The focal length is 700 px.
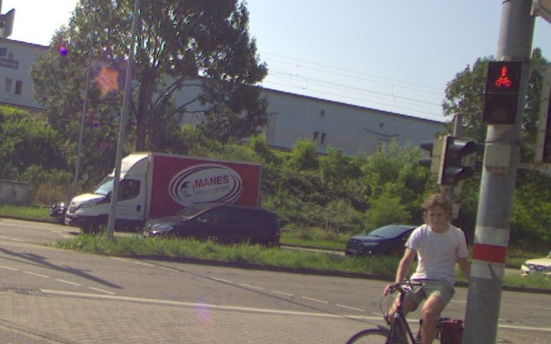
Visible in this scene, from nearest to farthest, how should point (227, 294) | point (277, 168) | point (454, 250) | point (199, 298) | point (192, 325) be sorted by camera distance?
point (454, 250) → point (192, 325) → point (199, 298) → point (227, 294) → point (277, 168)

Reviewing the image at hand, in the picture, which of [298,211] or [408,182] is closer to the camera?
[298,211]

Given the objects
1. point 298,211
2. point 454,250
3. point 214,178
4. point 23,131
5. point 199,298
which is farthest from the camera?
point 298,211

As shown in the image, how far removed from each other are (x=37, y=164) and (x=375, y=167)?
949 inches

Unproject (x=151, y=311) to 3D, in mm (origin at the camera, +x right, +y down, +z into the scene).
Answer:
(-1759, 1915, 9820)

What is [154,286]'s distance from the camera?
12.8 m

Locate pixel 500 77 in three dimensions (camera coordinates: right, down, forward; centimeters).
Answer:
(187, -77, 661)

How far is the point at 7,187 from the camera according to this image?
32723mm

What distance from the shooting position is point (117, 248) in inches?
685

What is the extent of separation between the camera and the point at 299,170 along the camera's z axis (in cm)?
5084

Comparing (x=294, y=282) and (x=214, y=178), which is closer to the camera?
(x=294, y=282)

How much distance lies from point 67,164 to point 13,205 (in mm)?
7706

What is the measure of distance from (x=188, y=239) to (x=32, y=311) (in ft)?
36.4

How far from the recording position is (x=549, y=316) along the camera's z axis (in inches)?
716

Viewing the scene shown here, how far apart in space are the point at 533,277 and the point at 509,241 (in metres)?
20.7

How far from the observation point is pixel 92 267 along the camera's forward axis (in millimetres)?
14185

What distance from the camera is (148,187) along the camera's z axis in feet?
76.4

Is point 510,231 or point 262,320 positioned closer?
point 510,231

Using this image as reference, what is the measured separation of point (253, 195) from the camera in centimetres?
2529

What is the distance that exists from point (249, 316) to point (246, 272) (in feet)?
21.0

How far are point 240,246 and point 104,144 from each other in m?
17.8

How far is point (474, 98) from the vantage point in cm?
4579

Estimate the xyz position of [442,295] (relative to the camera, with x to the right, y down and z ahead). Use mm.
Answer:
(1484, 1107, 6862)
